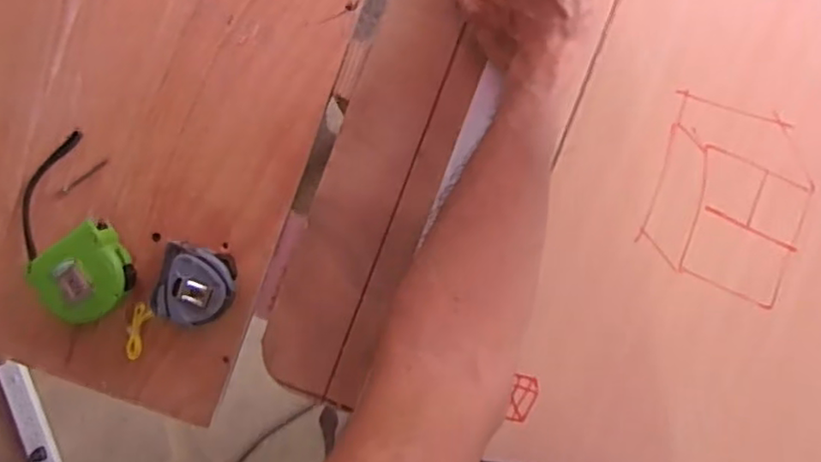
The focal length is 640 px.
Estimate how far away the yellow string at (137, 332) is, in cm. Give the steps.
Opposite edges: (144, 302), (129, 361)
Actual span ≈ 5.2 cm
Span in pixels = √((144 - 129)² + (361 - 302)²) = 61 px
Depth = focal length × actual span / span in pixels = 640 × 5.2 / 61 = 54.6 cm
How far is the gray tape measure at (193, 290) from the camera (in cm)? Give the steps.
Opposite edges: (205, 247), (184, 327)
Actual span ≈ 7.0 cm
Span in pixels = √((205 - 184)² + (327 - 247)²) = 83 px
Depth = focal length × actual span / span in pixels = 640 × 7.0 / 83 = 54.0 cm
